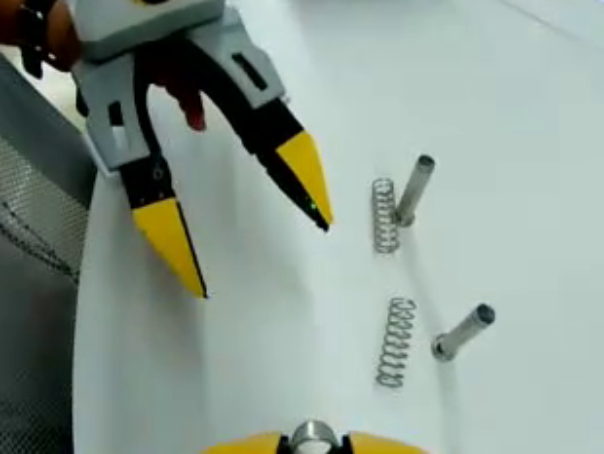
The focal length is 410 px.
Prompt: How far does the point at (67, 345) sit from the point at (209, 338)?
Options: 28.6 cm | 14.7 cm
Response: 14.7 cm

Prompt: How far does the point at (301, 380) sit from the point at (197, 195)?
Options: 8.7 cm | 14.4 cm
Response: 14.4 cm

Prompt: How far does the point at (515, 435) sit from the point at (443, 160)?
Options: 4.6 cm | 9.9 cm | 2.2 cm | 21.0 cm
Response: 21.0 cm

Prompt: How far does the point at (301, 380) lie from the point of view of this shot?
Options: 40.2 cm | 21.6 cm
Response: 21.6 cm

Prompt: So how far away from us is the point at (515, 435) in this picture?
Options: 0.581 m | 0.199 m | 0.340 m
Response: 0.199 m

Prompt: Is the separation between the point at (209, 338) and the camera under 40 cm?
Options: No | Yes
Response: Yes

